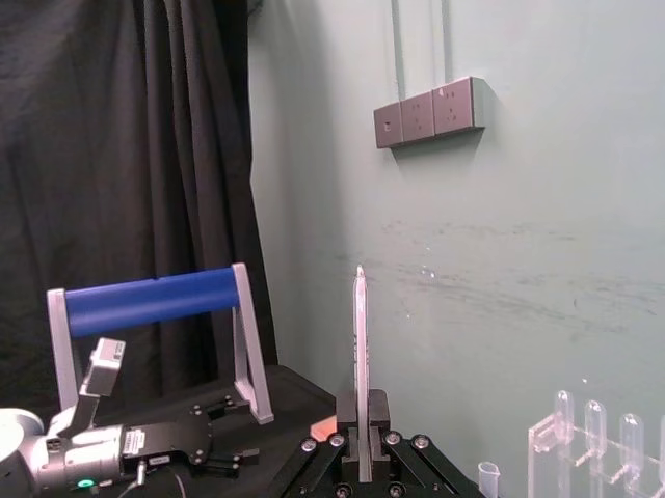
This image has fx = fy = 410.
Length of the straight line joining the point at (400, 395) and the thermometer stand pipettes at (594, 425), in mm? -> 790 millimeters.
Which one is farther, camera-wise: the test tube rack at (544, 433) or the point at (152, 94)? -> The point at (152, 94).
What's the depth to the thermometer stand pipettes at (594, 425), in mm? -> 299 millimeters.
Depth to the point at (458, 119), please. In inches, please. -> 28.7 inches.
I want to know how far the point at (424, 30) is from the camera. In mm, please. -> 810 millimeters.
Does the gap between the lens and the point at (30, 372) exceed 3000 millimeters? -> No.
